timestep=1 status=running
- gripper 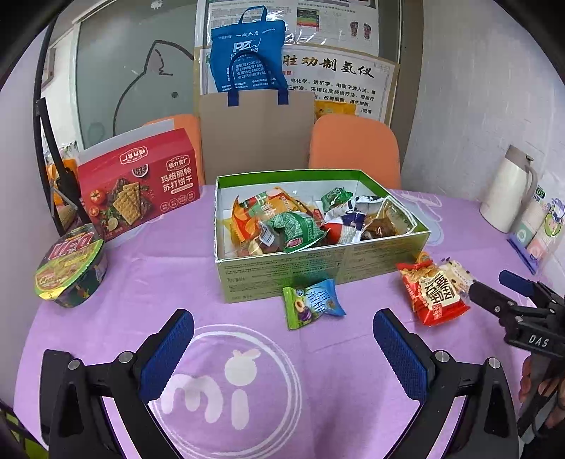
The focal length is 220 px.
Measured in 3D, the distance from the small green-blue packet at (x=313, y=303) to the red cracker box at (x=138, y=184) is 344 mm.
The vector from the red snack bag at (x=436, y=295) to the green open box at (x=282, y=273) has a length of 188 mm.
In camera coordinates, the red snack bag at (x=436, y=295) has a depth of 211 mm.
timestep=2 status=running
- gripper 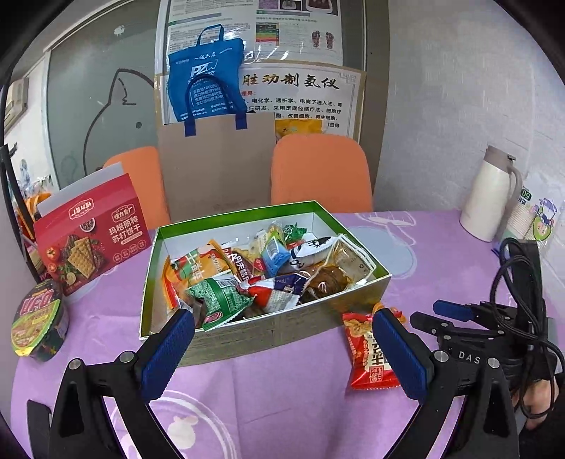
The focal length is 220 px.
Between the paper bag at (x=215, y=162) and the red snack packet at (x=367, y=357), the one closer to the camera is the red snack packet.
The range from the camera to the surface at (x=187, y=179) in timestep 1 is 380 mm.
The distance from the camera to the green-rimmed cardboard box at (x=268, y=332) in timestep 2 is 205 mm.
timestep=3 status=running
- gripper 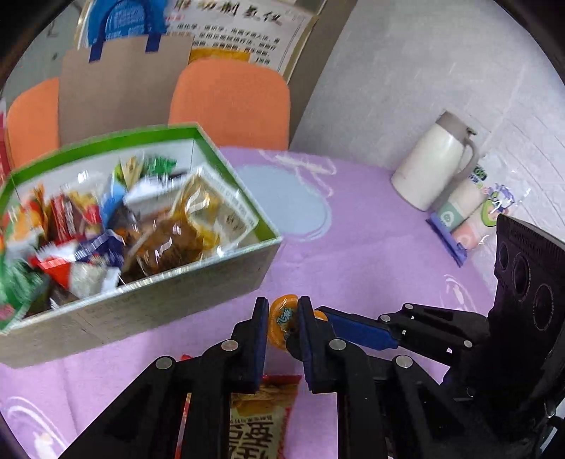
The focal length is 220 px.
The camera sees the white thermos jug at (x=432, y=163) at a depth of 374 mm.
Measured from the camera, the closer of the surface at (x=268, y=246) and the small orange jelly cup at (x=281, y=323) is the small orange jelly cup at (x=281, y=323).
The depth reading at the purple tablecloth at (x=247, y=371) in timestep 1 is 182 mm.
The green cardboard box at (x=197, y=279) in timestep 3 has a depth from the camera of 123 mm.
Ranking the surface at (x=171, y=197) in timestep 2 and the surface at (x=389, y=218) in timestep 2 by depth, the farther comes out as the surface at (x=171, y=197) in timestep 2.
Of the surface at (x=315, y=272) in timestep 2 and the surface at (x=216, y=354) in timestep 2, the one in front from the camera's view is the surface at (x=216, y=354) in timestep 2.
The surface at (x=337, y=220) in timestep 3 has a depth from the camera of 303 mm.
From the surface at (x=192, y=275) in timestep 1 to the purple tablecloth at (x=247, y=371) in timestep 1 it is 146 mm.
